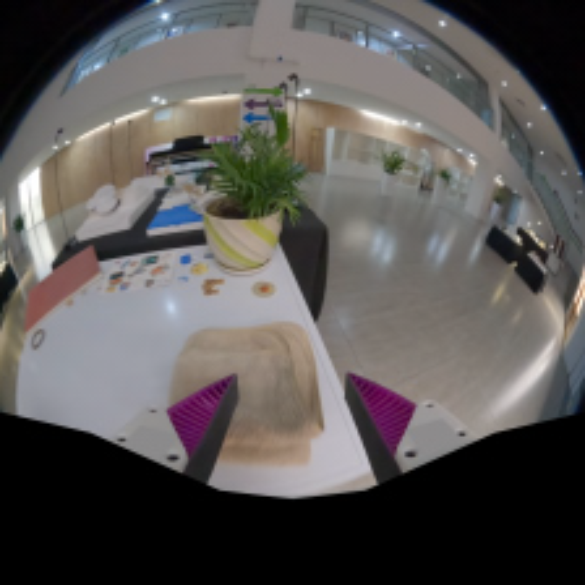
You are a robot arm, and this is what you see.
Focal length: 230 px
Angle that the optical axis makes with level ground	40 deg
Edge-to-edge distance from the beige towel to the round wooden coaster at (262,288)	10.4 cm
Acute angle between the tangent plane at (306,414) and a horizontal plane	7 deg
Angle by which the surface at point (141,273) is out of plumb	90 deg
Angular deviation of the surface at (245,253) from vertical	11 deg
